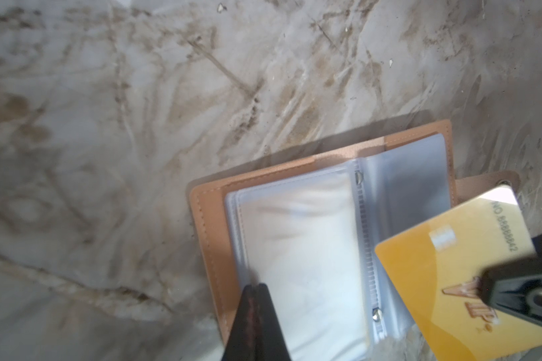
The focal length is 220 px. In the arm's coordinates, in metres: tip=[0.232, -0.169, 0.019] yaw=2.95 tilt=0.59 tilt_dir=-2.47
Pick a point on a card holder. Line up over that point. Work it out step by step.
Card holder: pixel (308, 224)
Where the gripper would land: (247, 286)
Error right in the picture ≈ 0.030 m
Error up in the picture ≈ 0.025 m
Picture right, in the arm's axes = (cos(yaw), sin(yaw)) = (cos(2.95), sin(2.95)) = (-0.982, 0.190)
Picture up, in the arm's axes = (-sin(yaw), cos(yaw)) = (-0.190, -0.982)
Move = error right × picture right + error up × picture up = 0.030 × (-0.982, 0.190) + 0.025 × (-0.190, -0.982) = (-0.034, -0.019) m
Goal = tip + move = (0.232, -0.169) + (-0.034, -0.019) = (0.198, -0.188) m
Distance to move = √((-0.034)² + (-0.019)²) = 0.039 m
Lined up already (within 0.02 m)? 0.039 ≥ 0.02, so no
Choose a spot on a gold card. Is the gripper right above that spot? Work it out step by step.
Gold card: pixel (435, 259)
Where the gripper would land: (247, 286)
Error right in the picture ≈ 0.077 m
Error up in the picture ≈ 0.012 m
Picture right, in the arm's axes = (cos(yaw), sin(yaw)) = (cos(2.95), sin(2.95)) = (-0.982, 0.190)
Picture up, in the arm's axes = (-sin(yaw), cos(yaw)) = (-0.190, -0.982)
Move = error right × picture right + error up × picture up = 0.077 × (-0.982, 0.190) + 0.012 × (-0.190, -0.982) = (-0.078, 0.003) m
Goal = tip + move = (0.232, -0.169) + (-0.078, 0.003) = (0.154, -0.166) m
Distance to move = √((-0.078)² + 0.003²) = 0.078 m
Lined up (within 0.02 m)? 0.078 ≥ 0.02, so no
